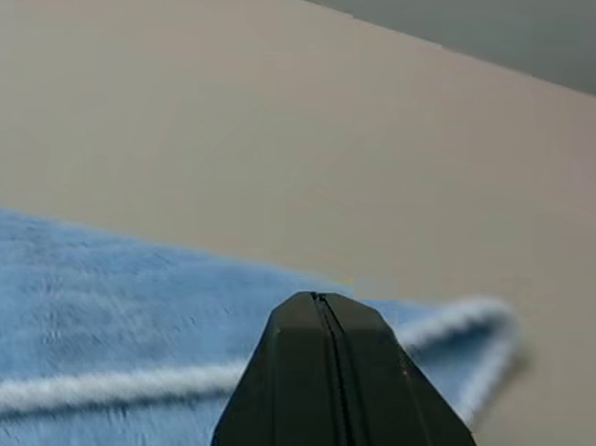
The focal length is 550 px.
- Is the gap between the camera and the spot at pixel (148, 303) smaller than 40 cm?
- Yes
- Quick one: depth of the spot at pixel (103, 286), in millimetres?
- 157 mm
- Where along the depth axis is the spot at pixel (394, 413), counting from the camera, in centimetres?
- 6.4 cm
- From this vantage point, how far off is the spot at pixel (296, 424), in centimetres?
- 6.1 cm
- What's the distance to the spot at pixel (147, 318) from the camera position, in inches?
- 5.9 in
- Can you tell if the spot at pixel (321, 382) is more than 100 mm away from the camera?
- No
